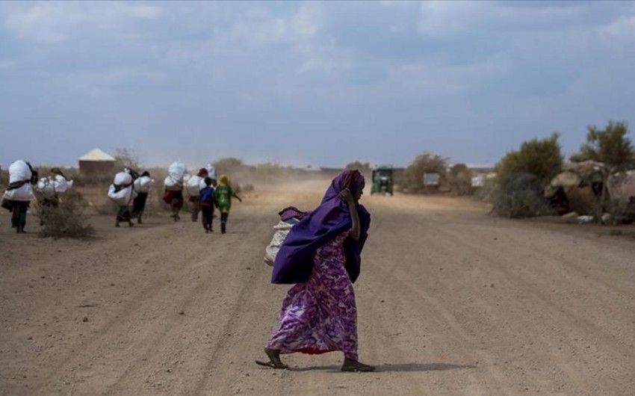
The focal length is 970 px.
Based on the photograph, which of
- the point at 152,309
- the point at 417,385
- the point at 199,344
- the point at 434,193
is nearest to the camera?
the point at 417,385

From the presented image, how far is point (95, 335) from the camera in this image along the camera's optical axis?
9820 mm

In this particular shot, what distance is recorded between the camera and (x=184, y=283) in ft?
45.7

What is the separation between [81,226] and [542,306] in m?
11.7

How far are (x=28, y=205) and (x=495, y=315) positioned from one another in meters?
12.8

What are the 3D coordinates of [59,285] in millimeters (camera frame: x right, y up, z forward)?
(-3565, -1212, 13352)

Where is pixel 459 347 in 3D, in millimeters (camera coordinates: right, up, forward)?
(1383, -1464, 9445)

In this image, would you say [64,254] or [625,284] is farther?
[64,254]

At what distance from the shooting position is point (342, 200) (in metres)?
8.20

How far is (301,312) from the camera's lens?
8.33 meters

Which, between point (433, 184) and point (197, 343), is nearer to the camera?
point (197, 343)

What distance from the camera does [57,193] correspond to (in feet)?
68.5

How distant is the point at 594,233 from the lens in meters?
25.4

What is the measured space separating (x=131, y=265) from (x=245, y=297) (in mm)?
4005

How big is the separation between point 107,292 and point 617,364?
6.92 meters

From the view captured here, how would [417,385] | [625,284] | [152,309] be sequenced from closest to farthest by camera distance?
[417,385]
[152,309]
[625,284]

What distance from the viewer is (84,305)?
1167 centimetres

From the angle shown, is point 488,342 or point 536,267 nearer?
point 488,342

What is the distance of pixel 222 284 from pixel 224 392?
648 centimetres

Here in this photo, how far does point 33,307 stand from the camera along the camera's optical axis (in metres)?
11.4

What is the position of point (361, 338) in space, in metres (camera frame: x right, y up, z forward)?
(0.45, -1.44, 9.95)

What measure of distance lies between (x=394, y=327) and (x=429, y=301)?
6.43 ft

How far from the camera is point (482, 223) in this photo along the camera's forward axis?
29172 mm
